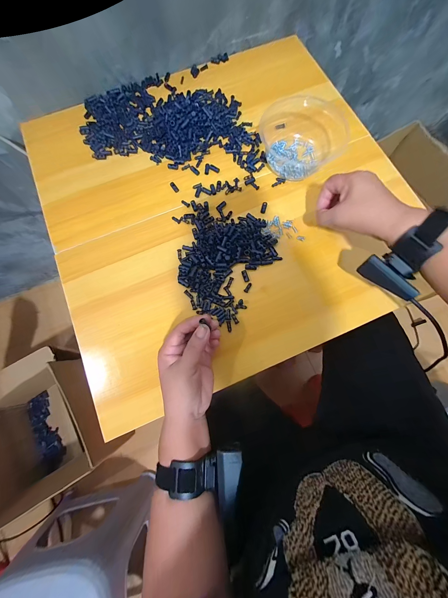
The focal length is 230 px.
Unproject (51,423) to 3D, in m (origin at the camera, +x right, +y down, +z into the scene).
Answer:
(-0.560, 0.403, 0.758)

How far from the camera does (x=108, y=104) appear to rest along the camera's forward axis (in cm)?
44.9

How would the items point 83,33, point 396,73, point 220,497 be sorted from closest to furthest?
1. point 220,497
2. point 83,33
3. point 396,73

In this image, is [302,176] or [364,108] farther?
[364,108]

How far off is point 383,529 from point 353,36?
92.0 centimetres

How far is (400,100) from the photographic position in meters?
0.800

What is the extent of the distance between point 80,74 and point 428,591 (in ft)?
2.548

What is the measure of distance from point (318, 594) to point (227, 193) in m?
0.465

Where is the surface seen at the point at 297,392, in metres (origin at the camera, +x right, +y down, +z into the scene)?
(0.221, 0.280, 0.697)

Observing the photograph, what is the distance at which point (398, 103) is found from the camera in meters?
0.809

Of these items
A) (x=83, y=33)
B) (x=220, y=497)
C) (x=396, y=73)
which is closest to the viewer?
(x=220, y=497)

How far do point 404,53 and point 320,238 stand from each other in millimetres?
748

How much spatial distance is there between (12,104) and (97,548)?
0.968 metres

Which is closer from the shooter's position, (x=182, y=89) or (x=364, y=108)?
(x=182, y=89)

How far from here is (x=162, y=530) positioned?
24.5 cm

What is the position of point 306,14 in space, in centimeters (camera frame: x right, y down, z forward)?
(17.2, -59.4, 48.7)

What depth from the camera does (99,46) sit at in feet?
1.358

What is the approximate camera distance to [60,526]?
70.5 cm

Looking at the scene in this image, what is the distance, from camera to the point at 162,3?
0.414m

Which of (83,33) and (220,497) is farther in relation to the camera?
(83,33)

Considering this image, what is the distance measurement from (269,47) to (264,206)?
15.23 inches

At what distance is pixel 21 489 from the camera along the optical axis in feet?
2.293

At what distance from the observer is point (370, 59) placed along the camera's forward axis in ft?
2.090
